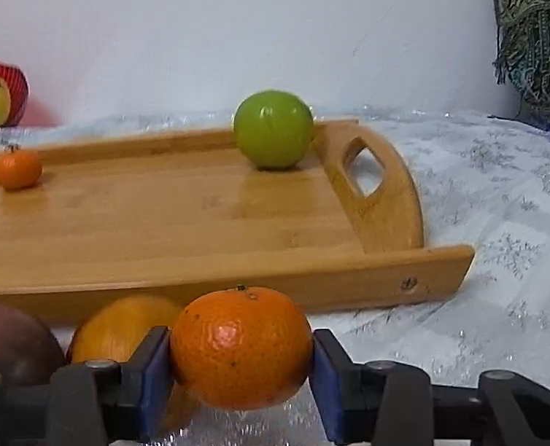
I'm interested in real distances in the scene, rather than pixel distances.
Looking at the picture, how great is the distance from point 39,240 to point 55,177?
12.6 centimetres

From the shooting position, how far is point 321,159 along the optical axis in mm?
419

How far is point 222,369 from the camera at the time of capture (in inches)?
4.70

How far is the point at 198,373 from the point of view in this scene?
0.122 m

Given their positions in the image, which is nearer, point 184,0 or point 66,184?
point 66,184

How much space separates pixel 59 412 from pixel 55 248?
0.249 metres

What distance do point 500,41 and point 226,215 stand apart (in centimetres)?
59.3

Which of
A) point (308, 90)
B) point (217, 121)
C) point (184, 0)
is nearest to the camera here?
point (217, 121)

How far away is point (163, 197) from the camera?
1.220 feet

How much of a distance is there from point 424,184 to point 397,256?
0.542 feet

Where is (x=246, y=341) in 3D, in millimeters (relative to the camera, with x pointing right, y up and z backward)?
(-6, -27, -121)

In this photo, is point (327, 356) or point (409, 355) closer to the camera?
point (327, 356)

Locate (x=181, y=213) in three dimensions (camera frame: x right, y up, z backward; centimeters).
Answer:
(-5.9, 0.6, -34.2)

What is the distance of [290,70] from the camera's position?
0.786 meters

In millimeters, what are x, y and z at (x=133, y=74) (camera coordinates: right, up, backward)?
(-213, 224, -781)

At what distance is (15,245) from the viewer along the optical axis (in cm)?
31.2

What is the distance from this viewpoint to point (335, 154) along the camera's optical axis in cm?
40.1

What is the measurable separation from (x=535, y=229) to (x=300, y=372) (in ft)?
0.829

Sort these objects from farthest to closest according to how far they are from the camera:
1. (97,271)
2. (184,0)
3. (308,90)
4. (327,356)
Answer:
(308,90) → (184,0) → (97,271) → (327,356)

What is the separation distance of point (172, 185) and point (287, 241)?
12.9 cm

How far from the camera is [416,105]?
81.0cm

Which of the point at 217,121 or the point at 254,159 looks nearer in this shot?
the point at 254,159

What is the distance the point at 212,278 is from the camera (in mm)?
232
